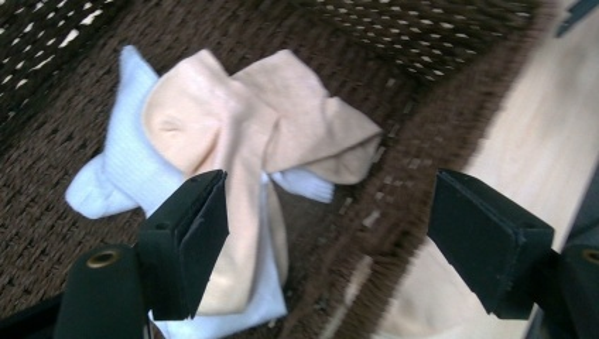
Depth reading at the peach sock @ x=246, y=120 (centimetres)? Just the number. 21.1
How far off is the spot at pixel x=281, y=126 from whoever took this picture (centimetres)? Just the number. 22.4
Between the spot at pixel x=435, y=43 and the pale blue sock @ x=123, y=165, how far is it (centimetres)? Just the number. 22.4
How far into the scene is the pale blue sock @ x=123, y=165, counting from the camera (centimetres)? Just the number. 20.1
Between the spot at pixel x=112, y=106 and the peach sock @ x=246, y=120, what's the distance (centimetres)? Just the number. 10.8
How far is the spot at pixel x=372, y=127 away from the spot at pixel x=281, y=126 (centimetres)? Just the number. 6.7
